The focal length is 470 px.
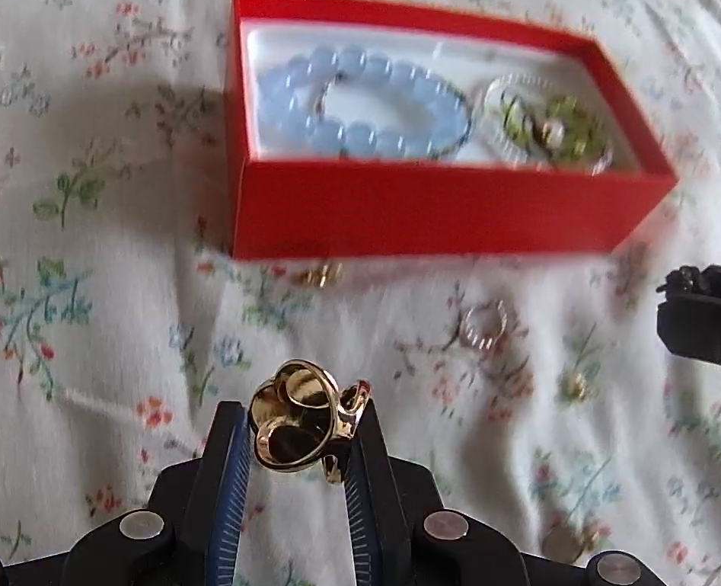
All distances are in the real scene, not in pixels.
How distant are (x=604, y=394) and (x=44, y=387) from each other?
213 mm

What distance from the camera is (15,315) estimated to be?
0.542 feet

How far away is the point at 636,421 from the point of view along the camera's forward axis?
0.21m

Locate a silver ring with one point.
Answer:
(484, 325)

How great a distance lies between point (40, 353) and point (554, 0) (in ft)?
1.22

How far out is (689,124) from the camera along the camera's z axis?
316 millimetres

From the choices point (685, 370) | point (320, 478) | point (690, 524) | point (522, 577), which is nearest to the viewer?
point (522, 577)

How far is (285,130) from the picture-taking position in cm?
18.5

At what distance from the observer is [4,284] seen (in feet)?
0.55

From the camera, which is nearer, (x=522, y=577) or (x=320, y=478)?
(x=522, y=577)

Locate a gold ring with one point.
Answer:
(301, 422)

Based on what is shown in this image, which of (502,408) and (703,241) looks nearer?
(502,408)

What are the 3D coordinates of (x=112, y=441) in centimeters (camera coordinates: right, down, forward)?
(-7.7, 4.8, 15.8)

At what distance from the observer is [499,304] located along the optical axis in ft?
0.72

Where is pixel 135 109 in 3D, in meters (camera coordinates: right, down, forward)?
(-0.095, -0.078, 0.214)

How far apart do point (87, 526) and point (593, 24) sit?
40.4 cm

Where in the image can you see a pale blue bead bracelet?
[363, 104]

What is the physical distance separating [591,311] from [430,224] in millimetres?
89

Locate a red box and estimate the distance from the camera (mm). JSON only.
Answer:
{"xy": [422, 212], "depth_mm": 193}

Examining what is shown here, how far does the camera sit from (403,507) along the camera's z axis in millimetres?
87

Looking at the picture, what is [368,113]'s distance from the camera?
0.671ft
